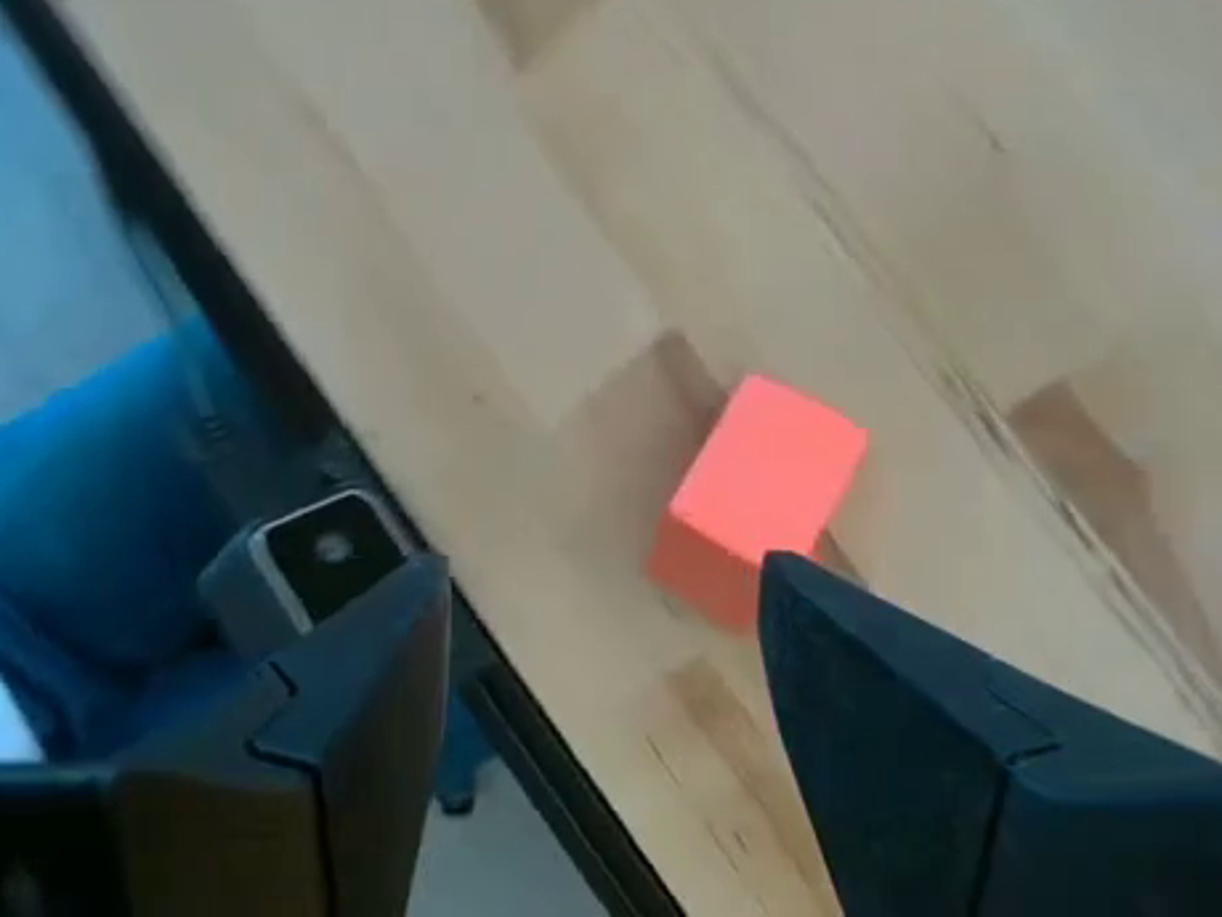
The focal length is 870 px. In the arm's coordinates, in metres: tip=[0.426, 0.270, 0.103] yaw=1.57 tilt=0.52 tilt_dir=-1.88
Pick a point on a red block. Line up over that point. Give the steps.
Red block: at (761, 495)
Spot straight below the gripper: (780, 454)
Error right in the image ≈ -0.002 m
Error up in the image ≈ -0.008 m
Image right, in the arm's axes = (cos(yaw), sin(yaw)) = (cos(1.57), sin(1.57)) = (0.001, 1.000)
Image up, in the arm's axes = (-sin(yaw), cos(yaw)) = (-1.000, 0.001)
Move = error right × image right + error up × image up = -0.002 × (0.001, 1.000) + (-0.008) × (-1.000, 0.001) = (0.008, -0.002) m
Target = tip + move = (0.426, 0.270) + (0.008, -0.002) = (0.434, 0.268) m
Distance to move = √(0.008² + (-0.002)²) = 0.008 m
Lined up before moving (within 0.02 m)? 0.008 < 0.02, so yes
